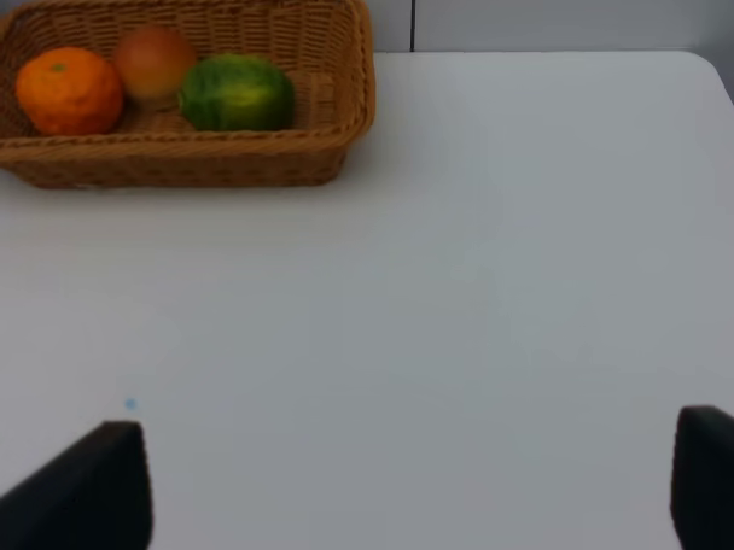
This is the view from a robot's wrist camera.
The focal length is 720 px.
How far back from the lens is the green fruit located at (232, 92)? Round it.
About 53 centimeters.
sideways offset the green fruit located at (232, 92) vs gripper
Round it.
11 centimeters to the left.
